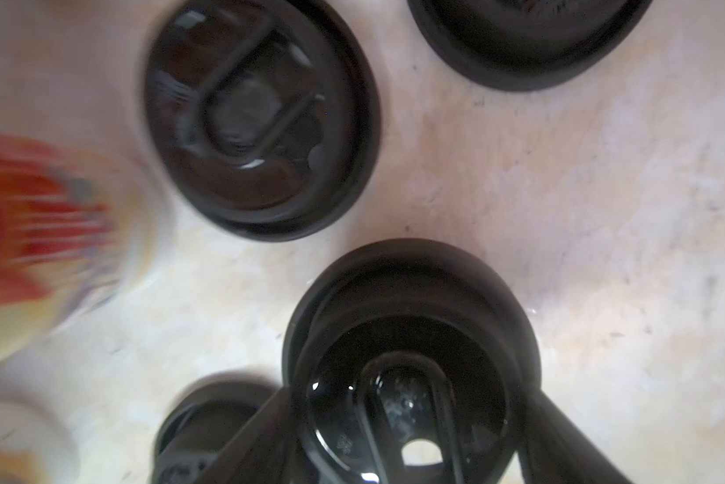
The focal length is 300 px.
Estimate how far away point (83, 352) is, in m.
0.146
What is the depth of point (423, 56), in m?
0.113
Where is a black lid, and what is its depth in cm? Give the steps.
Pixel: (261, 90)
Endpoints: (145, 112), (378, 112)
Span in pixels = 378 - 145 = 233 px
Physical span: about 8.3 cm
Depth = focal length * physical span / span in pixels = 300 * 8.3 / 233 = 10.7 cm
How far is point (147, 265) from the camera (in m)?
0.119
